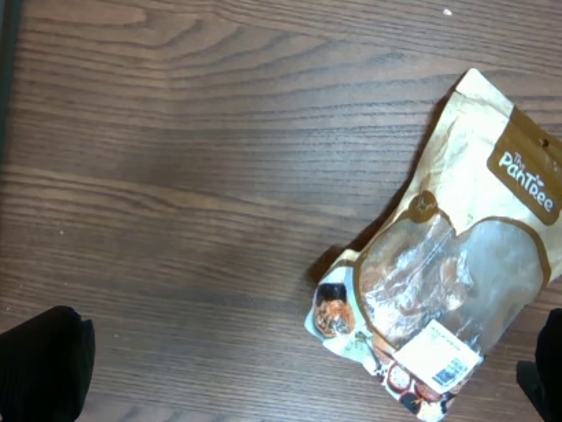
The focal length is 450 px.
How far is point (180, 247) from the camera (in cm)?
32.3
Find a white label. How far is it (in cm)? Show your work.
Position in the image: (433, 355)
Edges: (419, 379), (455, 336)
Size in pixels = √((455 - 419)² + (379 - 336)²) = 56 px
True size ≈ 3.9 cm
Distance = focal length · true size / size in pixels = 450 · 3.9 / 56 = 31.3 cm
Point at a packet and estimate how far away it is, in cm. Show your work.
Position in the image: (510, 207)
Edges: (370, 372), (550, 135)
Size in pixels = √((550 - 370)² + (372 - 135)²) = 298 px
True size ≈ 21.4 cm
Distance = focal length · true size / size in pixels = 450 · 21.4 / 298 = 32.3 cm
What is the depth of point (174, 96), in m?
0.320
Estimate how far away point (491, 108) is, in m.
0.324
